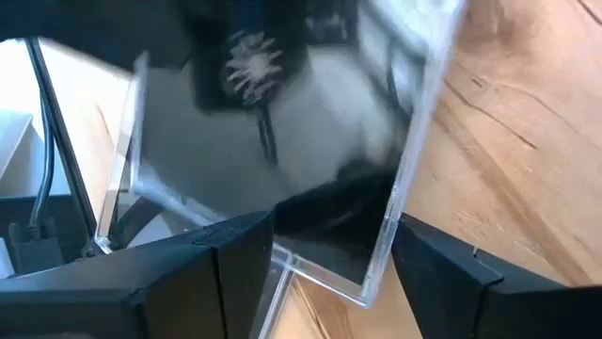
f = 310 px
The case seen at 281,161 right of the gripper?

no

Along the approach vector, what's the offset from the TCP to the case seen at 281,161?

around 0.026 m

